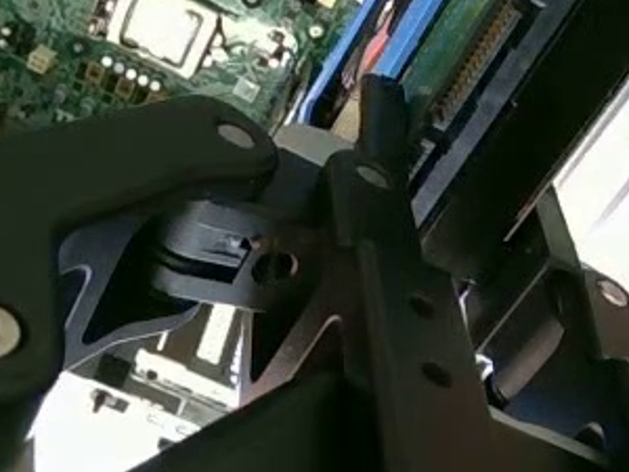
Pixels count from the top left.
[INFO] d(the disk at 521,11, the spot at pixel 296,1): 34 cm
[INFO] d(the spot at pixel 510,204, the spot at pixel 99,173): 7 cm
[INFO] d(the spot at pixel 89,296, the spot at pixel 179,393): 36 cm
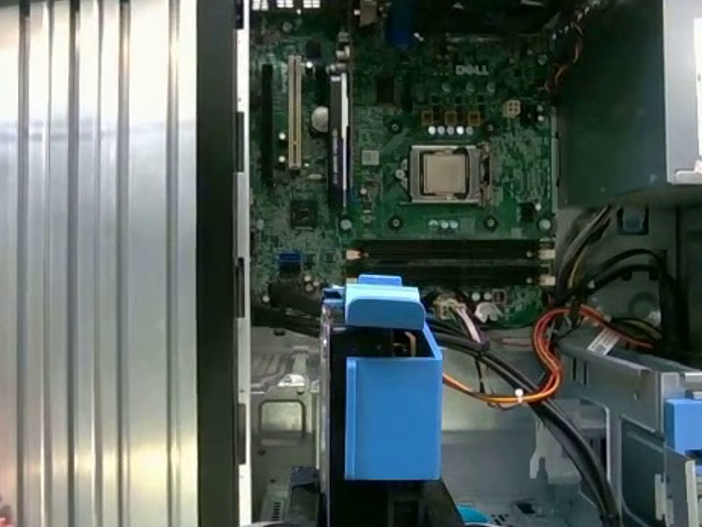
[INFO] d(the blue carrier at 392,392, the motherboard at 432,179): 36 cm
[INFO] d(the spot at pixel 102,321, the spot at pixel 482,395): 30 cm
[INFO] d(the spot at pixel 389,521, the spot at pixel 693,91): 32 cm
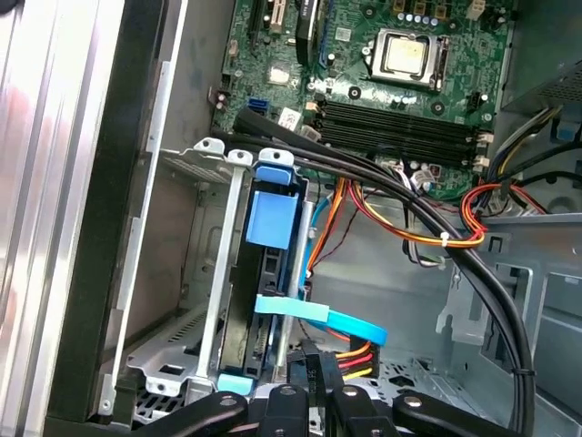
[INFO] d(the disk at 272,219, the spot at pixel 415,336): 23 cm
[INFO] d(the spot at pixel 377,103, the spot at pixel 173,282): 24 cm
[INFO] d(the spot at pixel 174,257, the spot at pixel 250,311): 13 cm
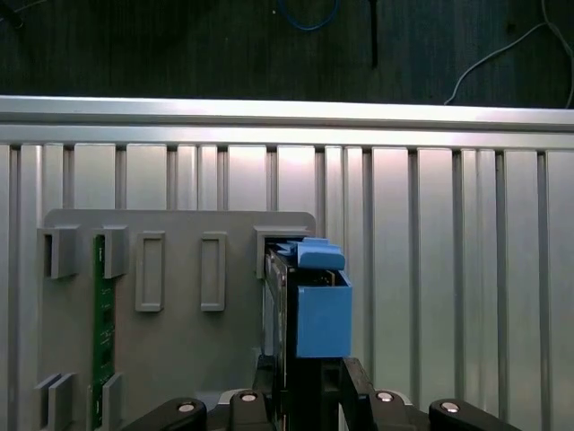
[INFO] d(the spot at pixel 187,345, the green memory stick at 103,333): 6 cm
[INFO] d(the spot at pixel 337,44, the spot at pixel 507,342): 107 cm
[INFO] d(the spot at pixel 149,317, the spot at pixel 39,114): 18 cm
